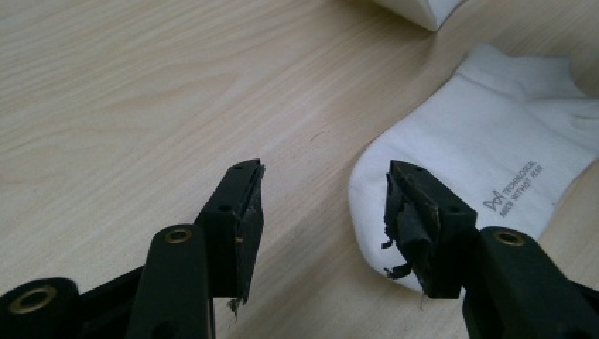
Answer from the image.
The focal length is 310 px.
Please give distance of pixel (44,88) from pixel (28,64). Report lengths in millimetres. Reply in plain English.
The distance is about 21 mm.
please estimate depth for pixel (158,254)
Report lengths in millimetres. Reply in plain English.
That's 62 mm.
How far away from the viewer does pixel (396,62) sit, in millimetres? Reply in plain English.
Its depth is about 191 mm.
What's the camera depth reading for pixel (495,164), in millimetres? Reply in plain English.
About 160 mm.
